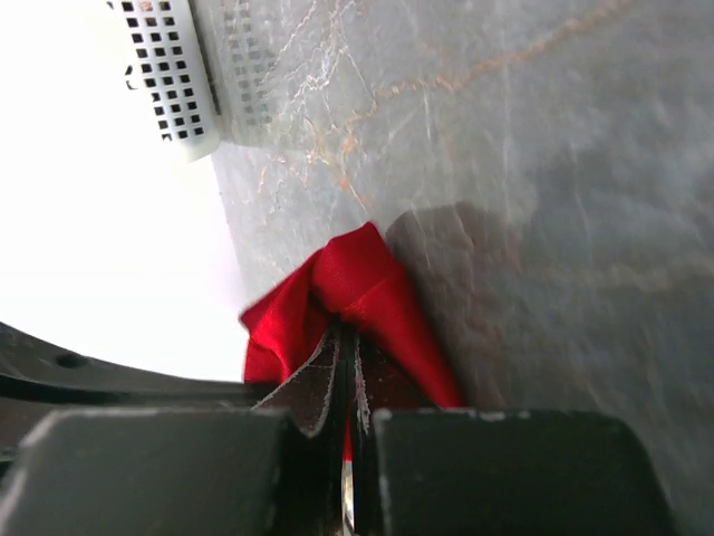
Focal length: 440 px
Query: Which of these is closer to the viewer: the point at (413, 235) or the point at (507, 59)?
Result: the point at (507, 59)
Query: Guess how far the point at (449, 377) is from the lens. Give it in mm.
Result: roughly 116mm
Query: The point at (653, 236) — depth? Give it in mm.
Result: roughly 57mm
Query: depth of the point at (240, 239)
Give it in mm.
Result: roughly 517mm
Query: I need to know: is the point at (518, 318) nearer the camera than the point at (269, 216) is?
Result: yes
Query: What distance is there between the point at (240, 239) and the point at (507, 59)? Give it in mm.
Result: roughly 474mm
Query: Distance, the point at (518, 318) to the point at (449, 377)? Give it in mm.
Result: roughly 35mm
